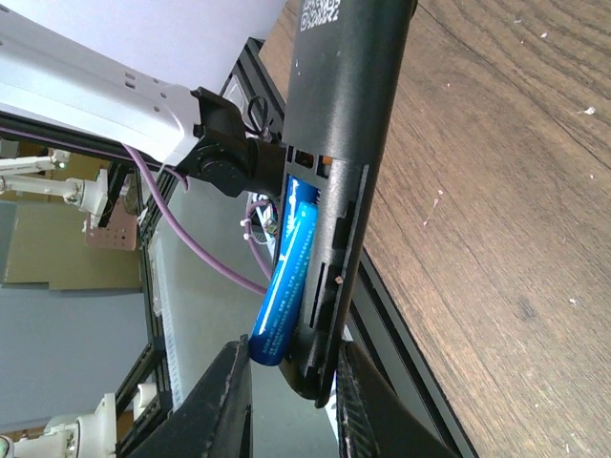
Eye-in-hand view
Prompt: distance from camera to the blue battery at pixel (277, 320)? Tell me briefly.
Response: Roughly 4 inches.

